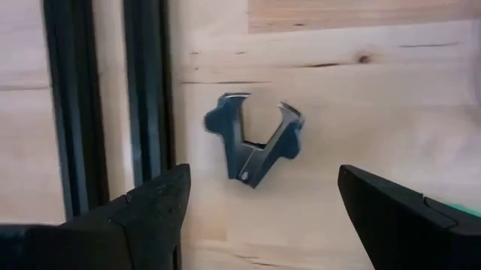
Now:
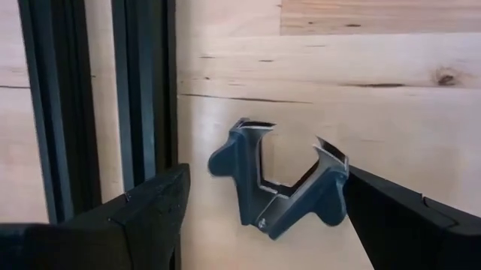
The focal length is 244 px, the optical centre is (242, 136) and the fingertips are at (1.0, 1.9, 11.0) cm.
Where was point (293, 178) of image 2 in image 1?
[266, 137]
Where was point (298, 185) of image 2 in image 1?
[270, 140]
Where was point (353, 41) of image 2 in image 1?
[300, 36]
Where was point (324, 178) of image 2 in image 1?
[287, 129]
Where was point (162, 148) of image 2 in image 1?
[163, 126]
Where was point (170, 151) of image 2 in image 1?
[169, 128]
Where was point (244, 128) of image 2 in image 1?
[228, 97]
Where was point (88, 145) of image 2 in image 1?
[99, 133]
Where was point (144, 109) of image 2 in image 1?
[149, 94]
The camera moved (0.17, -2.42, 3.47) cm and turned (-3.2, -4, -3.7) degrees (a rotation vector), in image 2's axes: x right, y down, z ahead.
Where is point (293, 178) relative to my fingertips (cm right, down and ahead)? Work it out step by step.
Match in image 1: (266, 137)
Lens distortion: small
Corrected for the turn = (266, 137) rotated by (3.2, 4, 3.7) degrees = (284, 125)
Shift in y = 125 - 178 = -53 px
Pixels from centre = 125 - 136 = -11 px
Depth = (focal length * move down - pixels from centre * move ahead) / shift = (244 * (-2.42) - (-11) * 3.47) / (-53) = (-590.48 - (-38.17)) / (-53) = -552.31 / (-53) = 10.4 cm
Right of the camera = (x - centre x) * depth / focal length = (293 - 242) * 10.4 / 244 = 2.2 cm
Down from the camera = (y - centre y) * depth / focal length = (178 - 136) * 10.4 / 244 = 1.8 cm
Offset = (right, down, depth) - fingertips = (2.2, 1.8, 10.4) - (1.0, 1.9, 11.0) = (1.2, -0.1, -0.6) cm
Between the fingers? yes
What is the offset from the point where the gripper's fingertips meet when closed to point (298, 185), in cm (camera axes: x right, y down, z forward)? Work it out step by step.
Match in image 1: (270, 140)
Lens distortion: small
Corrected for the turn = (270, 140) rotated by (3.2, 4, 3.7) degrees = (288, 129)
Shift in y = 129 - 185 = -56 px
Pixels from centre = 129 - 136 = -7 px
Depth = (focal length * move down - pixels from centre * move ahead) / shift = (244 * (-2.42) - (-7) * 3.47) / (-56) = (-590.48 - (-24.29)) / (-56) = -566.19 / (-56) = 10.1 cm
Right of the camera = (x - centre x) * depth / focal length = (298 - 242) * 10.1 / 244 = 2.3 cm
Down from the camera = (y - centre y) * depth / focal length = (185 - 136) * 10.1 / 244 = 2.0 cm
Offset = (right, down, depth) - fingertips = (2.3, 2.0, 10.1) - (1.0, 1.9, 11.0) = (1.3, 0.1, -0.9) cm
Between the fingers? yes
